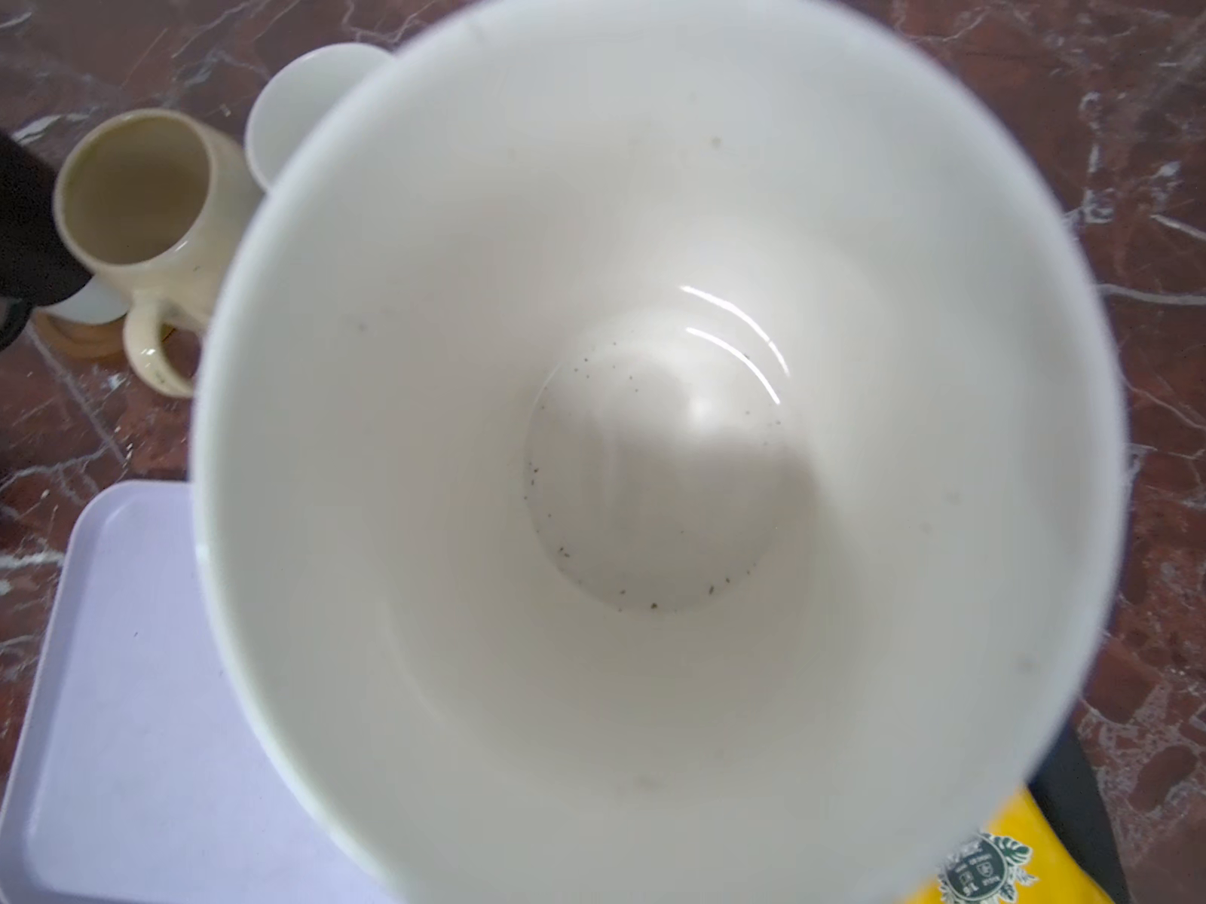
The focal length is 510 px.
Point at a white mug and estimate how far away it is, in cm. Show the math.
Position in the image: (316, 80)
Edge pixels: (247, 159), (354, 43)
Size in pixels = sqrt((354 - 247)**2 + (159 - 43)**2) = 158 px
Actual size ~ 7.3 cm
Distance = focal length * actual size / size in pixels = 510 * 7.3 / 158 = 23.6 cm
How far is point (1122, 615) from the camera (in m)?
0.270
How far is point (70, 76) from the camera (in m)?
0.403
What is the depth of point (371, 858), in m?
0.047
